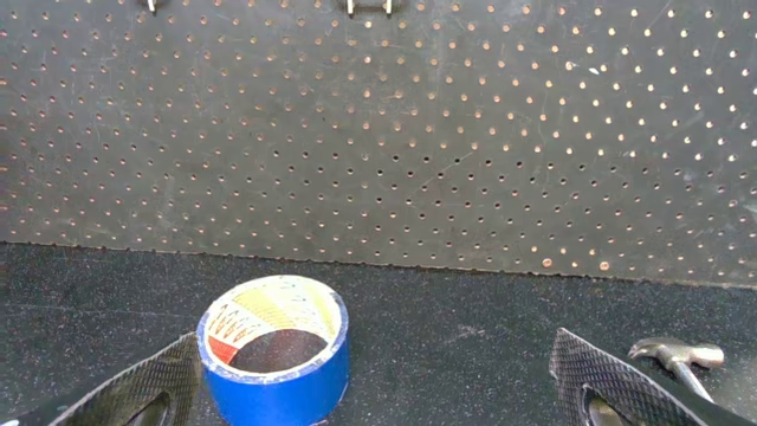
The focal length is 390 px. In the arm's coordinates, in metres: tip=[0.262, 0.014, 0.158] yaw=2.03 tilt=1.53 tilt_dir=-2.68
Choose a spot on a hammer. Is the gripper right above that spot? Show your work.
Hammer: at (679, 354)
Where the gripper would land: below the image
Error right in the image ≈ 0.211 m
Error up in the image ≈ 0.115 m
Image right, in the arm's axes = (cos(yaw), sin(yaw)) = (cos(2.03), sin(2.03)) = (-0.443, 0.896)
Image up, in the arm's axes = (-sin(yaw), cos(yaw)) = (-0.896, -0.443)
Move = error right × image right + error up × image up = 0.211 × (-0.443, 0.896) + 0.115 × (-0.896, -0.443) = (-0.197, 0.138) m
Goal = tip + move = (0.262, 0.014) + (-0.197, 0.138) = (0.065, 0.152) m
Length of the move = √((-0.197)² + 0.138²) = 0.241 m
Lined up (within 0.02 m)? 0.241 ≥ 0.02, so no
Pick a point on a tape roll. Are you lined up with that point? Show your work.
Tape roll: at (275, 348)
Where the gripper would land: below the image
Error right in the image ≈ -0.073 m
Error up in the image ≈ 0.123 m
Image right, in the arm's axes = (cos(yaw), sin(yaw)) = (cos(2.03), sin(2.03)) = (-0.443, 0.896)
Image up, in the arm's axes = (-sin(yaw), cos(yaw)) = (-0.896, -0.443)
Move = error right × image right + error up × image up = -0.073 × (-0.443, 0.896) + 0.123 × (-0.896, -0.443) = (-0.078, -0.120) m
Goal = tip + move = (0.262, 0.014) + (-0.078, -0.120) = (0.184, -0.106) m
Length of the move = √((-0.078)² + (-0.120)²) = 0.143 m
Lined up (within 0.02 m)? 0.143 ≥ 0.02, so no
